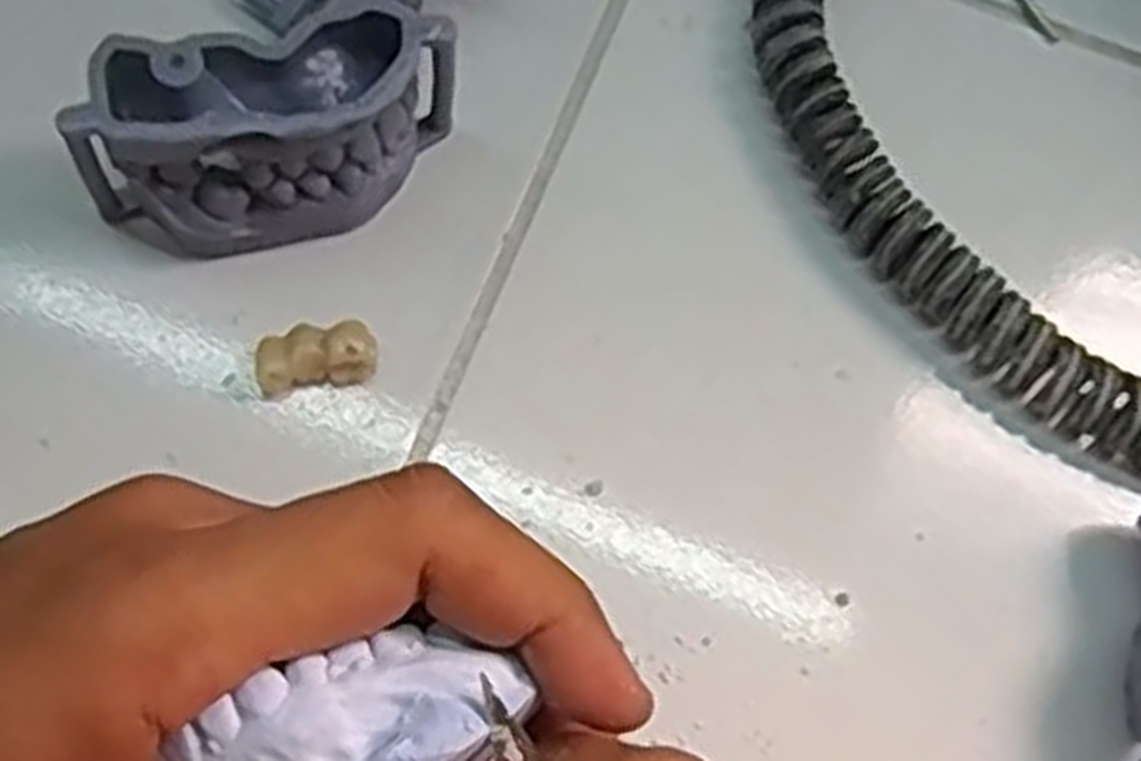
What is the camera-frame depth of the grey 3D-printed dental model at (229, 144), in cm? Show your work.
Edges: (54, 124), (455, 71)
Real size across the view ≈ 8.6 cm
Size in pixels = √((455 - 54)² + (124 - 71)²) = 404 px
Focal length ≈ 1310 px
Distance from the camera = focal length · real size / size in pixels = 1310 · 8.6 / 404 = 27.9 cm
